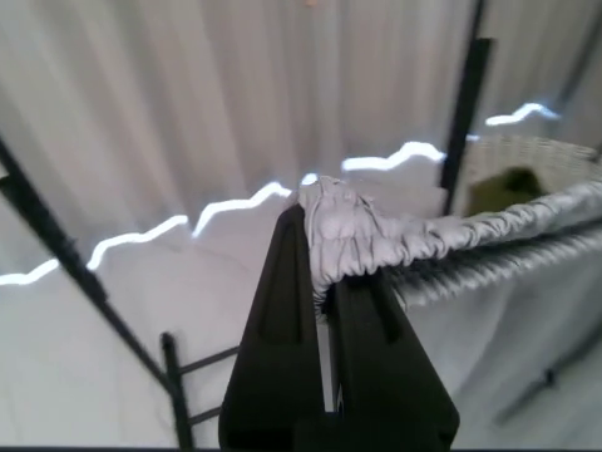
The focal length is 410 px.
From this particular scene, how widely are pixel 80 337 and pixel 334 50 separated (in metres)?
1.165

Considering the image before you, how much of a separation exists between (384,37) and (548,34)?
2.221ft

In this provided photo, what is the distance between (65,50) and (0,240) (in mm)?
666

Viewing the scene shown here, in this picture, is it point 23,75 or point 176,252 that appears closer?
point 23,75

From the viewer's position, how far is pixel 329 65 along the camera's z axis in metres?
1.269

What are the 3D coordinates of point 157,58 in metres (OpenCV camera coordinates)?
(-0.399, -0.465, 1.102)

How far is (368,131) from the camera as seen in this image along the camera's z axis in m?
1.528

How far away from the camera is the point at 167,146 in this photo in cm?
125.2

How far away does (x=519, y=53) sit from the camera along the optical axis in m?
1.533

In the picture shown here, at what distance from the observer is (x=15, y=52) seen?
3.141 feet

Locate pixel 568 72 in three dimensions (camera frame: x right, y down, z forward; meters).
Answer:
(1.002, -0.577, 1.574)

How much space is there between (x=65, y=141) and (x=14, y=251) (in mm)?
454

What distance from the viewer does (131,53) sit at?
105.8cm

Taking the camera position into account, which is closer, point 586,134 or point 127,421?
point 127,421

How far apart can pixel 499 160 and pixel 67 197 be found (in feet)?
4.136

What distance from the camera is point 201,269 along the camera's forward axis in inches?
52.83

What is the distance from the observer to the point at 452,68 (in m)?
1.463

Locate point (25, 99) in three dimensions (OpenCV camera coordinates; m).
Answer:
(-0.734, -0.337, 1.032)

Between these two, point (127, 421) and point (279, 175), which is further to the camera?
point (279, 175)

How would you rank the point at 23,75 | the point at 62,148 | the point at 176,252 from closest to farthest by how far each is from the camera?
the point at 23,75 → the point at 62,148 → the point at 176,252

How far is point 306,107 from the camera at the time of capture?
1.355 metres

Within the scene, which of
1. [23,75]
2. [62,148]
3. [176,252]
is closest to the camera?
[23,75]

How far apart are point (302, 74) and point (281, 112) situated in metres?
0.134
